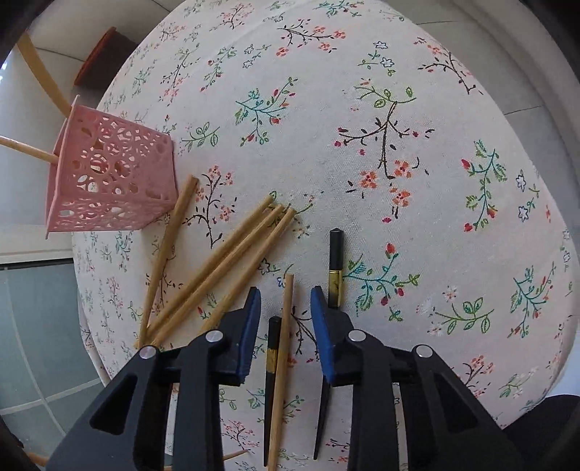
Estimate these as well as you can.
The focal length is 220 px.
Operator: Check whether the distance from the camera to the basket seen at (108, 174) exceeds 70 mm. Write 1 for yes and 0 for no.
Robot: 1
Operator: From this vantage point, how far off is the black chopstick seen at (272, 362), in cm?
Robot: about 12.6 cm
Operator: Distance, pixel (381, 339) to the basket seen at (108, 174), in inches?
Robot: about 7.4 in
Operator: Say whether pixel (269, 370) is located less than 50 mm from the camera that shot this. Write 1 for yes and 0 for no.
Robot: 0
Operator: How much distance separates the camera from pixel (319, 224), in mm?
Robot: about 120 mm
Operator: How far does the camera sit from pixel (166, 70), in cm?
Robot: about 17.0 cm
